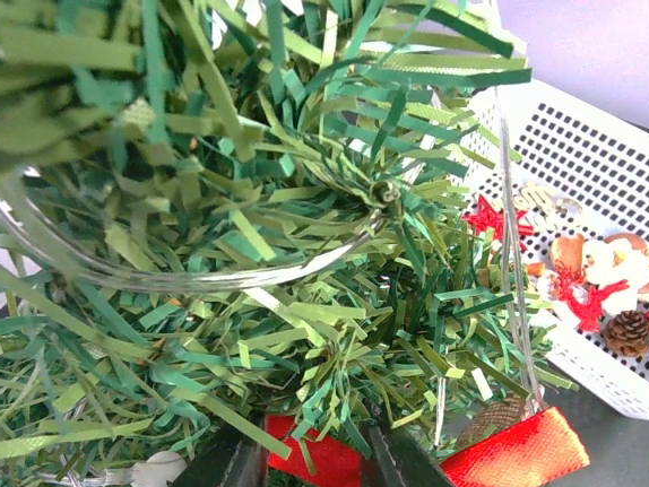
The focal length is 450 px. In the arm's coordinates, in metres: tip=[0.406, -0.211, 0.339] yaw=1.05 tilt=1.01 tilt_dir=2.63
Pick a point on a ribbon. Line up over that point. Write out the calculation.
Ribbon: at (541, 449)
Going straight down, the gripper lands at: (316, 427)
Offset right in the image ≈ 0.046 m
Offset up in the image ≈ -0.005 m
Image right, in the arm's axes = (cos(yaw), sin(yaw)) = (cos(1.05), sin(1.05)) = (0.498, 0.867)
Image up, in the arm's axes = (-sin(yaw), cos(yaw)) = (-0.867, 0.498)
Move = offset right × image right + offset up × image up = 0.046 × (0.498, 0.867) + (-0.005) × (-0.867, 0.498) = (0.027, 0.037) m
New position = tip + move = (0.406, -0.211) + (0.027, 0.037) = (0.433, -0.174) m
Distance to move = √(0.027² + 0.037²) = 0.046 m
Lined up to begin with (within 0.02 m)? 0.046 ≥ 0.02, so no
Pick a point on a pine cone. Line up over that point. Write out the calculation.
Pine cone: at (625, 333)
Going straight down, the gripper lands at: (316, 427)
Offset right in the image ≈ 0.291 m
Offset up in the image ≈ 0.158 m
Image right, in the arm's axes = (cos(yaw), sin(yaw)) = (cos(1.05), sin(1.05)) = (0.498, 0.867)
Image up, in the arm's axes = (-sin(yaw), cos(yaw)) = (-0.867, 0.498)
Move = offset right × image right + offset up × image up = 0.291 × (0.498, 0.867) + 0.158 × (-0.867, 0.498) = (0.008, 0.331) m
New position = tip + move = (0.406, -0.211) + (0.008, 0.331) = (0.414, 0.120) m
Distance to move = √(0.008² + 0.331²) = 0.331 m
Lined up to begin with (within 0.02 m)? 0.331 ≥ 0.02, so no
